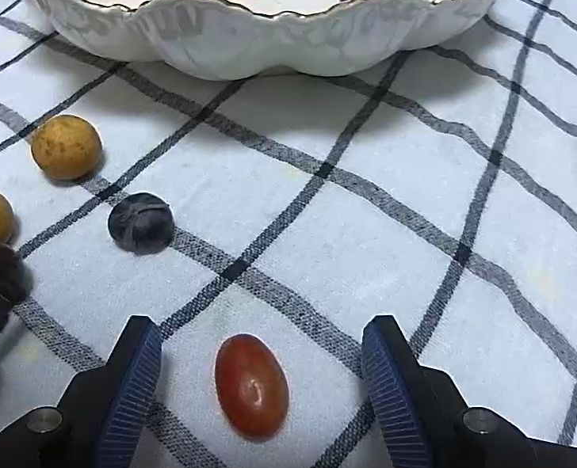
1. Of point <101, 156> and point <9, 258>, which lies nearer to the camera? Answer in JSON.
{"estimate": "point <9, 258>"}
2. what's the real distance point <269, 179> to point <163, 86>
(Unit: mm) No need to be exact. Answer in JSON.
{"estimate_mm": 74}
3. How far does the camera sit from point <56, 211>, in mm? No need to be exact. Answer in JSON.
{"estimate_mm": 169}
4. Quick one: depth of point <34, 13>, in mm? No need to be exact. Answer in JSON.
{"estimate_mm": 248}
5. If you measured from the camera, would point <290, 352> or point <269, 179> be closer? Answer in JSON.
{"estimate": "point <290, 352>"}
